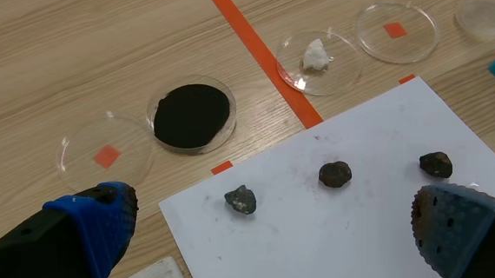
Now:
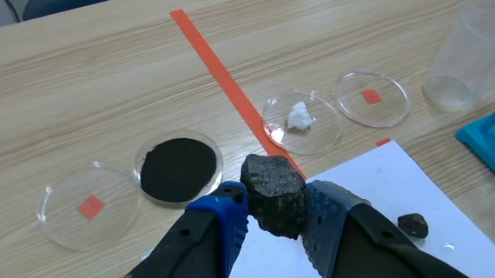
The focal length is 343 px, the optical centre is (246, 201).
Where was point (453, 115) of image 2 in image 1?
[488, 46]
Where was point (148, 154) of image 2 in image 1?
[160, 102]
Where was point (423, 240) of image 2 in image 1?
[447, 179]
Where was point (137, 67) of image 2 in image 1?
[146, 13]
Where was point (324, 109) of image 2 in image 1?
[343, 46]
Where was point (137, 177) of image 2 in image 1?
[151, 125]
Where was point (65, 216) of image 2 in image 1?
[83, 166]
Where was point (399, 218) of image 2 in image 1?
[422, 157]
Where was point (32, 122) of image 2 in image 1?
[46, 75]
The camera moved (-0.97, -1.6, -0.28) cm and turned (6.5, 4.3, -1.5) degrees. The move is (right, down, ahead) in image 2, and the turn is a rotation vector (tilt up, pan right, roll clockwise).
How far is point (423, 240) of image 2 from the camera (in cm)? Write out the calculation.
Same point in image 1: (447, 179)
Lens distortion: small
Corrected for the turn = (447, 179) rotated by (-6.5, -4.3, 1.5) degrees = (414, 223)
Disparity in y = 223 - 240 = -17 px
Pixels from centre = 223 - 201 = 22 px
Depth = (focal length * move down - pixels from centre * move ahead) / disparity = (343 * (-1.6) - 22 * (-0.28)) / (-17) = (-548.8 - (-6.16)) / (-17) = -542.64 / (-17) = 31.9 cm
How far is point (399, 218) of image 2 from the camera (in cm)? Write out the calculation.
Same point in image 1: (422, 157)
Lens distortion: small
Corrected for the turn = (422, 157) rotated by (-6.5, -4.3, 1.5) degrees = (390, 201)
Disparity in y = 201 - 218 = -17 px
Pixels from centre = 201 - 201 = 0 px
Depth = (focal length * move down - pixels from centre * move ahead) / disparity = (343 * (-1.6) - 0 * (-0.28)) / (-17) = (-548.8 - 0) / (-17) = -548.8 / (-17) = 32.3 cm
